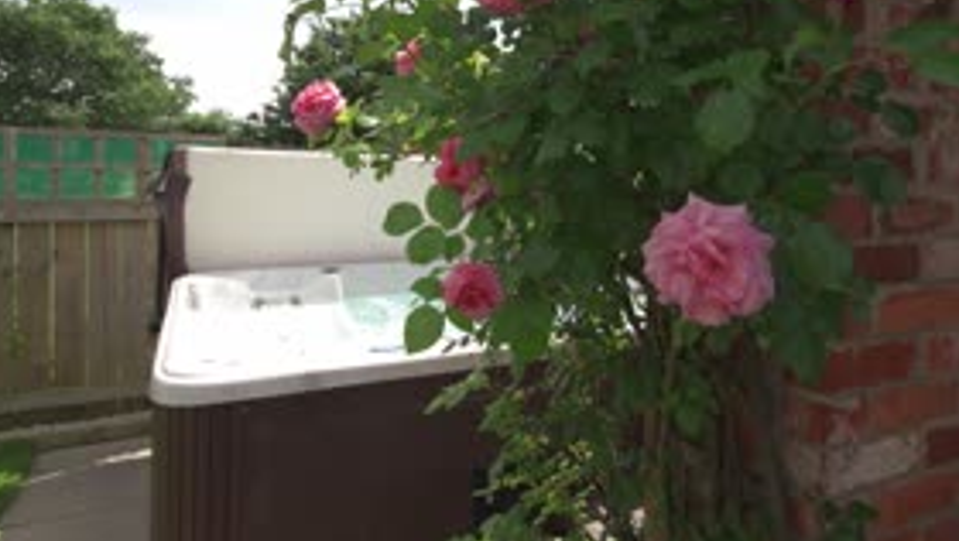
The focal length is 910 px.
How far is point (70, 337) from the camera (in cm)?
595.4
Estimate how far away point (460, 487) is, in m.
3.30
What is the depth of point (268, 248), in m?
5.76
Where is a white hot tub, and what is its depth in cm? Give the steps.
Position in the image: (292, 333)
Edges: (159, 344), (474, 347)
Span in the image = √((474 - 159)² + (347 - 344)²) = 315 px
Physical span ≈ 143.5 cm
Depth = focal length × physical span / span in the image = 910 × 143.5 / 315 = 414.6 cm
